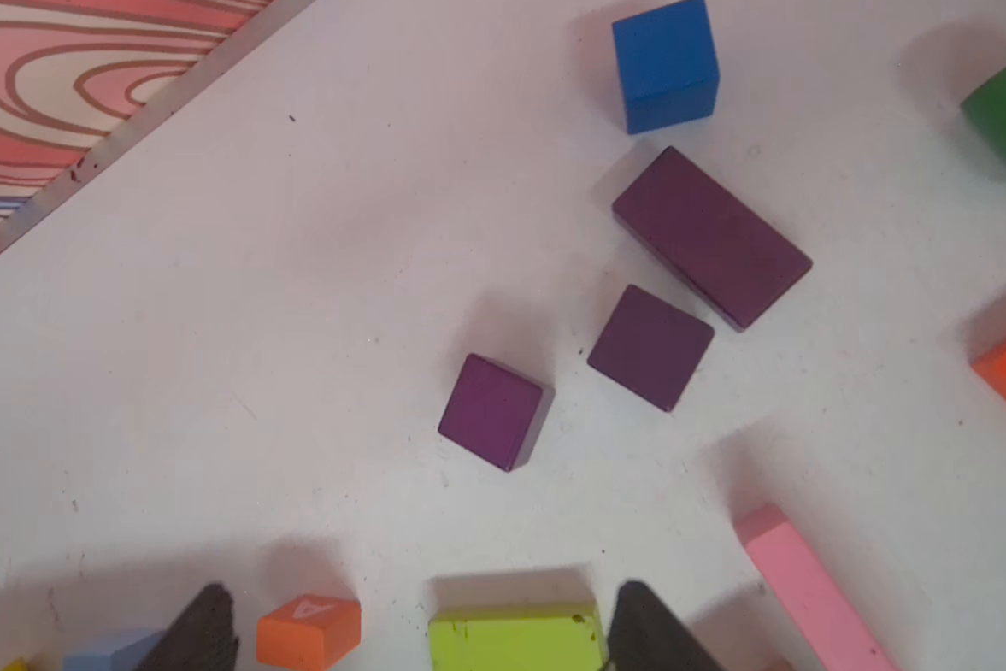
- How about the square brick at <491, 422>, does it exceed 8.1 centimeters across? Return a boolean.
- false
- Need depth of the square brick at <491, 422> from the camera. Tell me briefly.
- Estimated at 20.4 centimeters.
